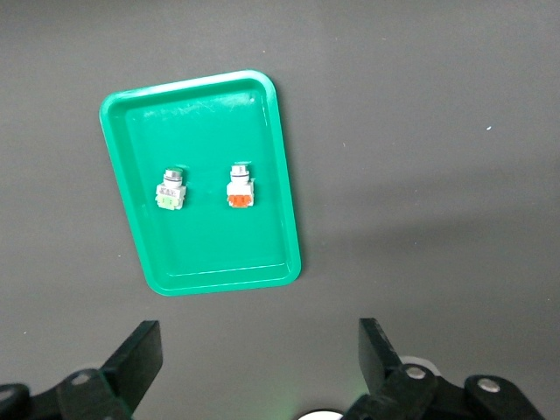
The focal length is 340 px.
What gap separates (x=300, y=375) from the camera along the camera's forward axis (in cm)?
63.9

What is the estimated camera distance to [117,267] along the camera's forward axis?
1.965 feet

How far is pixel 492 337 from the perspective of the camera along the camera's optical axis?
584 mm

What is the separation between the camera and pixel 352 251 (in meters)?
0.56

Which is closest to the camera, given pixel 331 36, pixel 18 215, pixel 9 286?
pixel 331 36

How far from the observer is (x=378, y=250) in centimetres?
55.3

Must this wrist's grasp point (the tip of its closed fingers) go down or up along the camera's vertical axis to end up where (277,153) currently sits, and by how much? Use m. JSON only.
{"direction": "up", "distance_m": 0.149}

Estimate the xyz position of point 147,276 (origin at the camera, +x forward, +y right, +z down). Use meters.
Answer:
(0.570, -0.228, 0.107)

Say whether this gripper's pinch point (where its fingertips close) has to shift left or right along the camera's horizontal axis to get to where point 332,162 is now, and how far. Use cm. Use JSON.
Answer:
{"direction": "right", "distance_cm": 8.6}

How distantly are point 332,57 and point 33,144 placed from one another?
491 mm

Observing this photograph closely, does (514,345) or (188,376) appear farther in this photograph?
(188,376)

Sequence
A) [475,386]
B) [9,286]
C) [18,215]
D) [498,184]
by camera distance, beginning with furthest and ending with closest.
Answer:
1. [9,286]
2. [18,215]
3. [498,184]
4. [475,386]

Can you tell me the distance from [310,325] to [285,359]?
0.09 meters

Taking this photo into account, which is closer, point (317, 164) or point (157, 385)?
point (317, 164)

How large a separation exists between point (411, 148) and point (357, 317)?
0.30 metres

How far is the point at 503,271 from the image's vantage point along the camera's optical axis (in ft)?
1.79

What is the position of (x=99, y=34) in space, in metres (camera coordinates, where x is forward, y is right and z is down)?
(0.488, -0.267, -0.261)

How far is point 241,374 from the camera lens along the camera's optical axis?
64.8cm

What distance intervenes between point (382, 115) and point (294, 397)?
54.1 cm

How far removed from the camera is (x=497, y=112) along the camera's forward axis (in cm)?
47.8

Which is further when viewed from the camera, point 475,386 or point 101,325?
point 101,325

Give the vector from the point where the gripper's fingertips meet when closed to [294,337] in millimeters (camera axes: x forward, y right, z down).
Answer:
(450, 32, 162)

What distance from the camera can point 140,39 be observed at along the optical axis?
486 millimetres

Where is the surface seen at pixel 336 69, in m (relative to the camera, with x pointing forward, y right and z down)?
(0.478, 0.076, -0.204)

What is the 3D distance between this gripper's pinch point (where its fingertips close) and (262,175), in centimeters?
38.5

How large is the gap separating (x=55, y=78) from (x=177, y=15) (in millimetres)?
213

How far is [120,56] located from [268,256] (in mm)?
379
